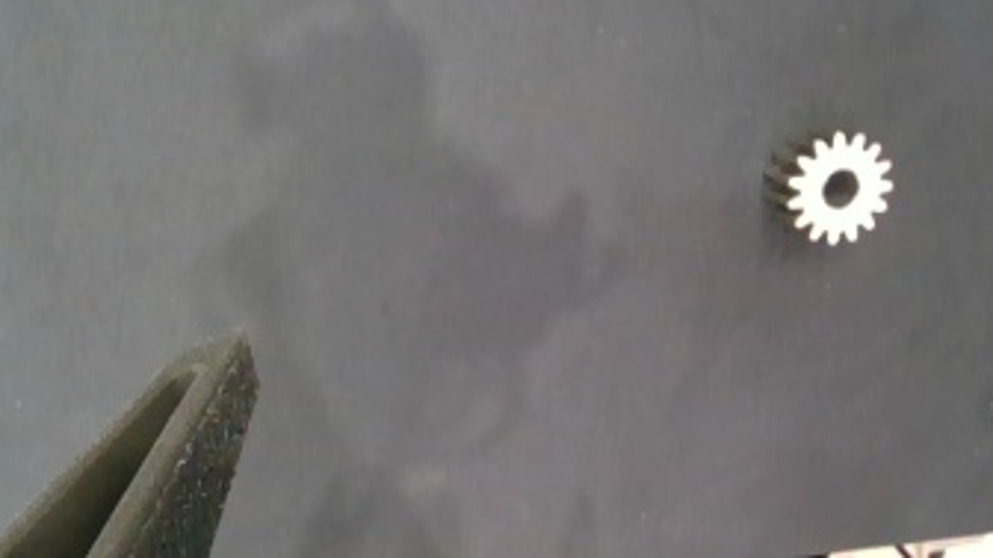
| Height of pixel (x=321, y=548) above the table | 0 mm. |
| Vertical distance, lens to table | 362 mm. |
